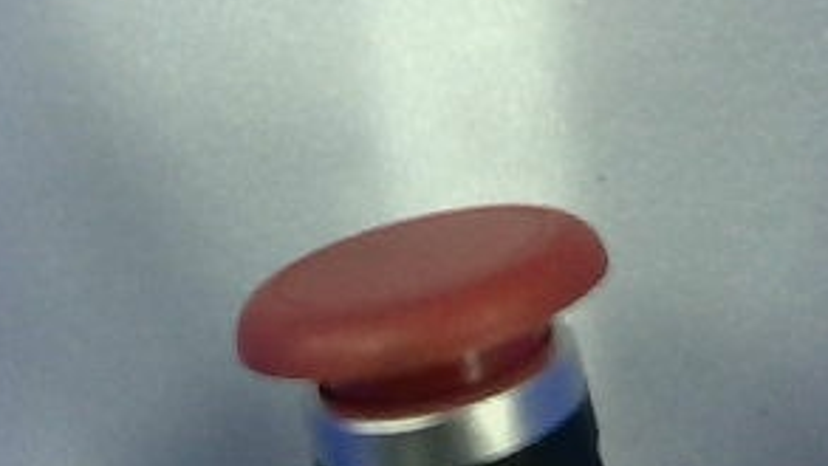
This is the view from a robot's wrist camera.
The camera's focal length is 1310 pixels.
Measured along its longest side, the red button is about 1.6 inches.
